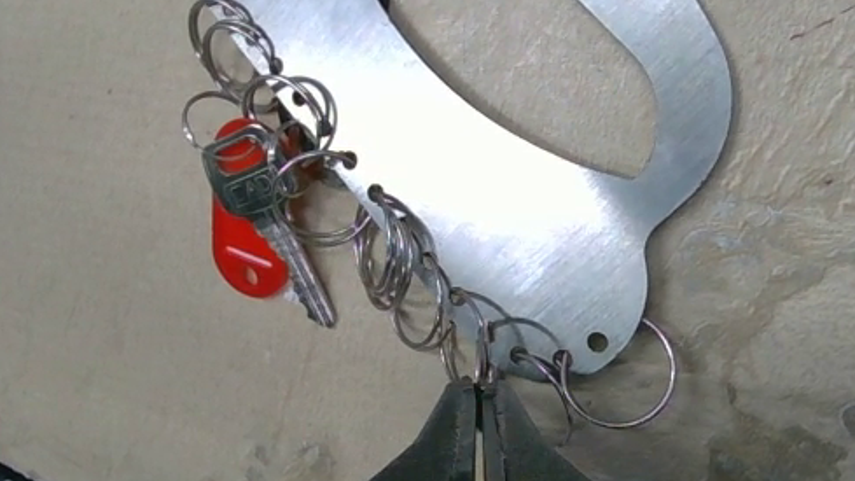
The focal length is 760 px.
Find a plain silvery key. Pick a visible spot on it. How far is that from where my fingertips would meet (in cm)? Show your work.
Where the fingertips would meet: pixel (481, 393), depth ≈ 14.8 cm
Plain silvery key: pixel (243, 186), depth ≈ 18.0 cm
Forward = object depth − fingertip depth = 18.0 − 14.8 = 3.2 cm
Right of the fingertips ≈ -5.7 cm
Down from the fingertips ≈ -4.3 cm
Straight-line distance = √(forward² + right² + down²) = √(3.2² + (-5.7)² + (-4.3)²) = 7.8 cm
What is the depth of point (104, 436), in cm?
24.7
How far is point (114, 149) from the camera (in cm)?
22.0
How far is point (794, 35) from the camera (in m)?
0.133
